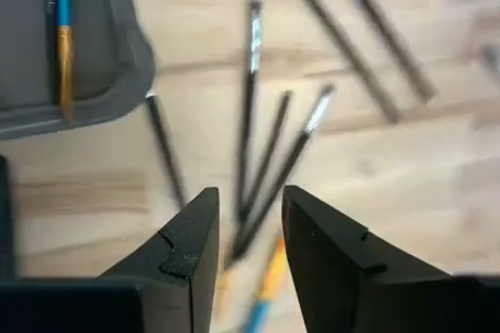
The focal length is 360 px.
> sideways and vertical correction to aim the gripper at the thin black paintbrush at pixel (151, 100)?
53 millimetres to the left, then 1 millimetre up
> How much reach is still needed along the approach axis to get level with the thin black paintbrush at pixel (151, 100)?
122 millimetres
